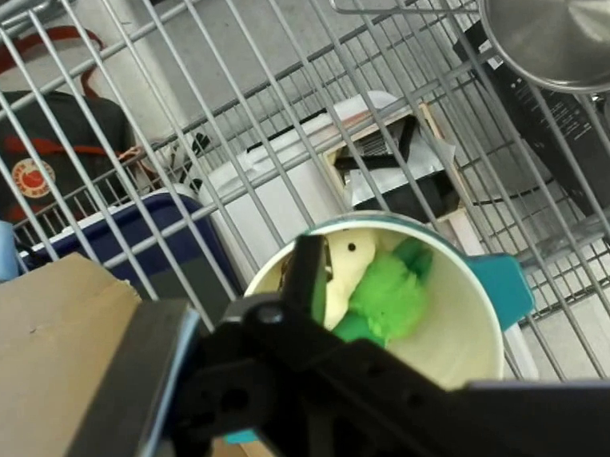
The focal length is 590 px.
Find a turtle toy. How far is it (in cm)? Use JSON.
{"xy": [388, 295], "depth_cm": 28.5}
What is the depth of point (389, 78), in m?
0.97
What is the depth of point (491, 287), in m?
0.26
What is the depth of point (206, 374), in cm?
10.7
